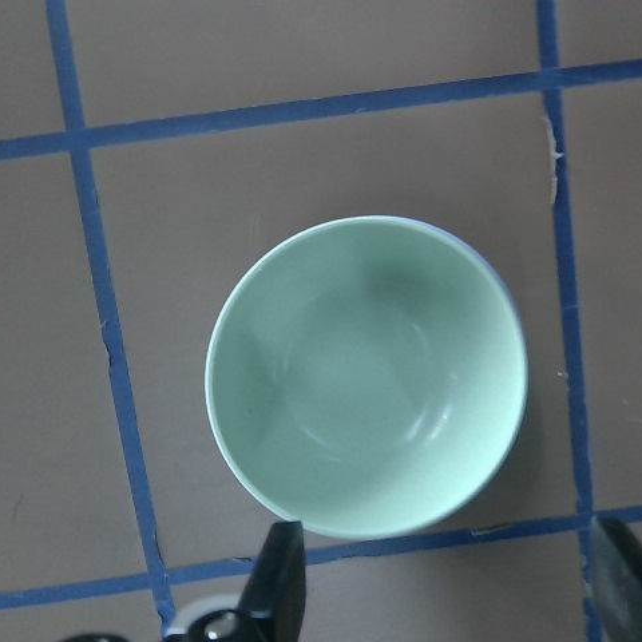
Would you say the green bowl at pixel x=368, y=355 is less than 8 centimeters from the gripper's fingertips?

No

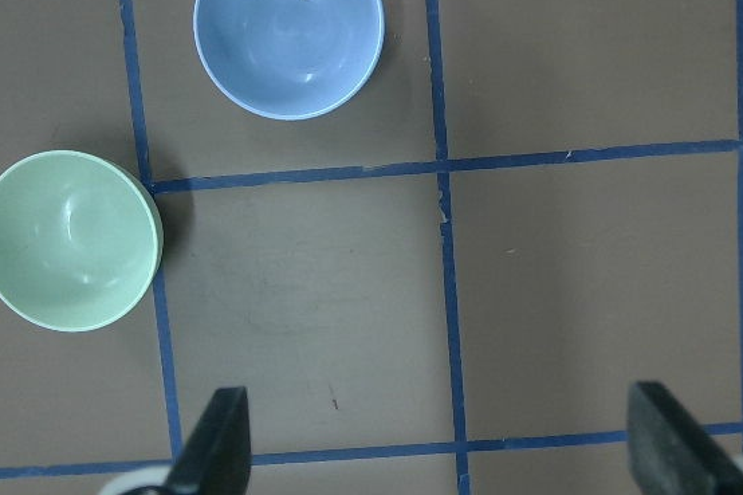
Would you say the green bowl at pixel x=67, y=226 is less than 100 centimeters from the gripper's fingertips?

Yes

